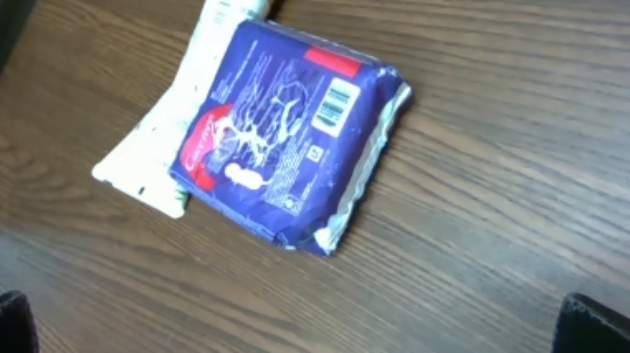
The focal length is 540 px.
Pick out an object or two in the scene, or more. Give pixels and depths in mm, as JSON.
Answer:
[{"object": "purple packet", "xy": [281, 129], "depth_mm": 336}, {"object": "white tube", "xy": [180, 94], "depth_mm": 407}]

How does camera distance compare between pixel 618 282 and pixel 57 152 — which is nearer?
pixel 618 282

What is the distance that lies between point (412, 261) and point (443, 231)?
1.09 inches

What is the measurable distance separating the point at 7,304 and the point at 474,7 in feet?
1.108

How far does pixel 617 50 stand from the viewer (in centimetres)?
31.6

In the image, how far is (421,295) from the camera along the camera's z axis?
34.7 cm

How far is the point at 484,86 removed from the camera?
34.6 centimetres

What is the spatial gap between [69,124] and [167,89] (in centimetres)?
12.3

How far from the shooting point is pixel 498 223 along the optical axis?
33.3 centimetres

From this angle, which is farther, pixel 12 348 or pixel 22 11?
pixel 22 11

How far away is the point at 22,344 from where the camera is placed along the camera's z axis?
93 millimetres

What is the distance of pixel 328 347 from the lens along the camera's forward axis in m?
0.368

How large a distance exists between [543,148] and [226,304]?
9.66 inches

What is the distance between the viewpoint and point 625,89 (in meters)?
0.313

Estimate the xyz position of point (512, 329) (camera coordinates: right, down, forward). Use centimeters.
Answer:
(11.3, 8.7, 32.4)

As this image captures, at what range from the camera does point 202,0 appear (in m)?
0.456

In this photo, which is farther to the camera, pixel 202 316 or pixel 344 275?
pixel 202 316

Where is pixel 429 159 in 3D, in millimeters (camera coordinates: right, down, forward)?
(74, -12, 356)
